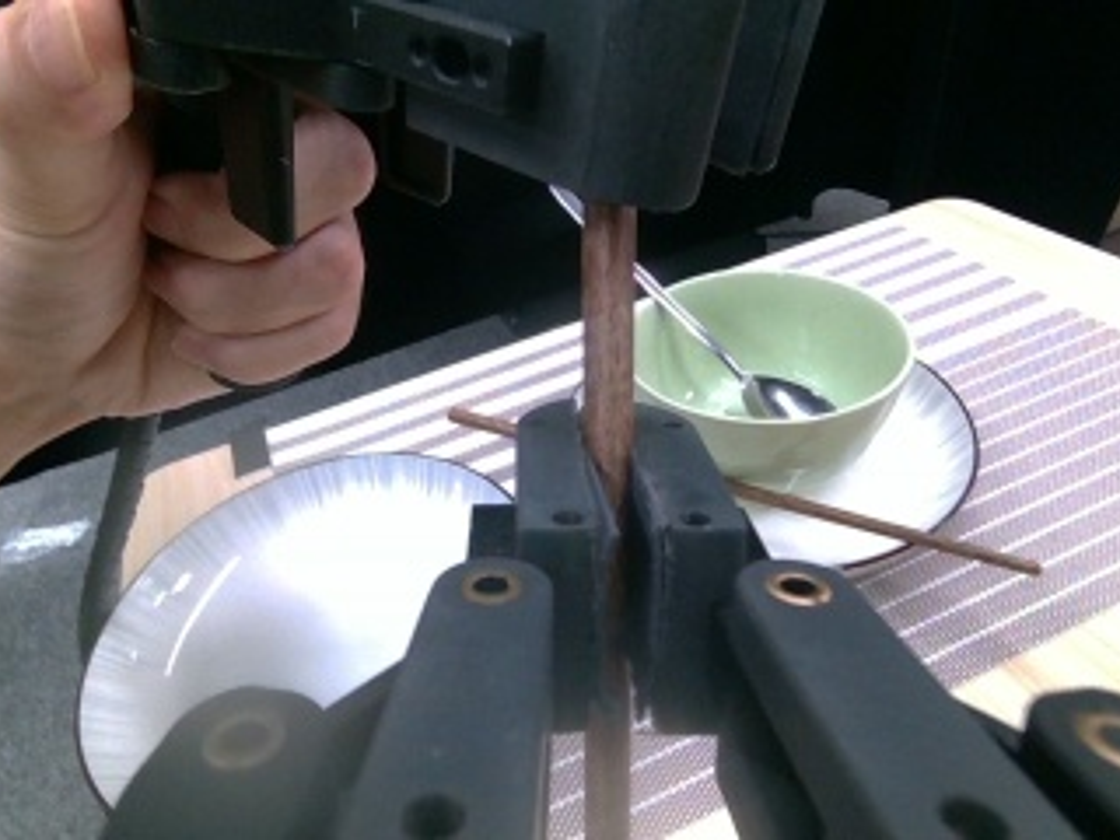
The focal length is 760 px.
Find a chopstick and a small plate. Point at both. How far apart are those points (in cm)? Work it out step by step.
Chopstick: pixel (792, 502), depth ≈ 30.0 cm
Small plate: pixel (271, 603), depth ≈ 32.7 cm
Gap across the image ≈ 22.0 cm
Depth gap = 32.7 − 30.0 = 2.7 cm
Total distance = √(gap across the image² + depth gap²) = √(22.0² + 2.7²) = 22.2 cm
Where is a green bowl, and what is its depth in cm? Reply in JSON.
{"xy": [806, 327], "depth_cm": 36.2}
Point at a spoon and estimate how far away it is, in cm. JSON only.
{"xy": [775, 397], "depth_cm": 35.1}
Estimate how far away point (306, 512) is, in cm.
35.5
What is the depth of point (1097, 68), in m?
1.152
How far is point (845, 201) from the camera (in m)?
1.727
